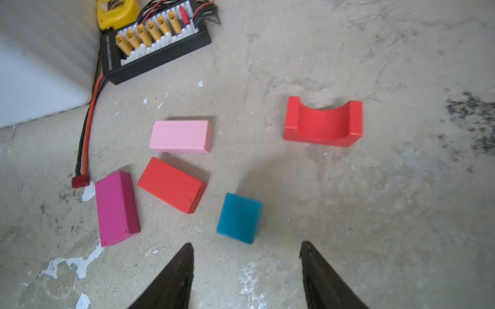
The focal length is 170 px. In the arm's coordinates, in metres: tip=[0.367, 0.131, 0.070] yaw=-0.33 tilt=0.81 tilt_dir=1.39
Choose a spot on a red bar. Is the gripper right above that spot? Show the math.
Red bar: at (171, 185)
Where the gripper would land: (254, 241)
Error right in the image ≈ -0.077 m
Error up in the image ≈ 0.043 m
Image right, in the arm's axes = (cos(yaw), sin(yaw)) = (cos(-0.33), sin(-0.33)) = (0.946, -0.324)
Image up, in the arm's axes = (-sin(yaw), cos(yaw)) = (0.324, 0.946)
Move = error right * image right + error up * image up = -0.077 * (0.946, -0.324) + 0.043 * (0.324, 0.946) = (-0.059, 0.066) m
New position = tip + move = (0.367, 0.131) + (-0.059, 0.066) = (0.308, 0.197) m
Distance to move = sqrt((-0.059)^2 + 0.066^2) = 0.089 m
Lined up (within 0.02 m)? 0.089 >= 0.02, so no
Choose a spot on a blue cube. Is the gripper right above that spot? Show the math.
Blue cube: at (238, 218)
Where the gripper would land: (254, 241)
Error right in the image ≈ -0.013 m
Error up in the image ≈ 0.016 m
Image right, in the arm's axes = (cos(yaw), sin(yaw)) = (cos(-0.33), sin(-0.33)) = (0.946, -0.324)
Image up, in the arm's axes = (-sin(yaw), cos(yaw)) = (0.324, 0.946)
Move = error right * image right + error up * image up = -0.013 * (0.946, -0.324) + 0.016 * (0.324, 0.946) = (-0.007, 0.019) m
New position = tip + move = (0.367, 0.131) + (-0.007, 0.019) = (0.360, 0.150) m
Distance to move = sqrt((-0.007)^2 + 0.019^2) = 0.02025 m
Lined up (within 0.02 m)? 0.02025 >= 0.02, so no
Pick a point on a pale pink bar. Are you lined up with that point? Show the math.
Pale pink bar: at (180, 136)
Where the gripper would land: (254, 241)
Error right in the image ≈ -0.073 m
Error up in the image ≈ 0.089 m
Image right, in the arm's axes = (cos(yaw), sin(yaw)) = (cos(-0.33), sin(-0.33)) = (0.946, -0.324)
Image up, in the arm's axes = (-sin(yaw), cos(yaw)) = (0.324, 0.946)
Move = error right * image right + error up * image up = -0.073 * (0.946, -0.324) + 0.089 * (0.324, 0.946) = (-0.040, 0.108) m
New position = tip + move = (0.367, 0.131) + (-0.040, 0.108) = (0.327, 0.239) m
Distance to move = sqrt((-0.040)^2 + 0.108^2) = 0.115 m
Lined up (within 0.02 m)? 0.115 >= 0.02, so no
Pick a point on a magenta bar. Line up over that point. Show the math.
Magenta bar: at (116, 208)
Where the gripper would land: (254, 241)
Error right in the image ≈ -0.130 m
Error up in the image ≈ 0.024 m
Image right, in the arm's axes = (cos(yaw), sin(yaw)) = (cos(-0.33), sin(-0.33)) = (0.946, -0.324)
Image up, in the arm's axes = (-sin(yaw), cos(yaw)) = (0.324, 0.946)
Move = error right * image right + error up * image up = -0.130 * (0.946, -0.324) + 0.024 * (0.324, 0.946) = (-0.115, 0.065) m
New position = tip + move = (0.367, 0.131) + (-0.115, 0.065) = (0.252, 0.196) m
Distance to move = sqrt((-0.115)^2 + 0.065^2) = 0.132 m
Already lined up (within 0.02 m)? 0.132 >= 0.02, so no
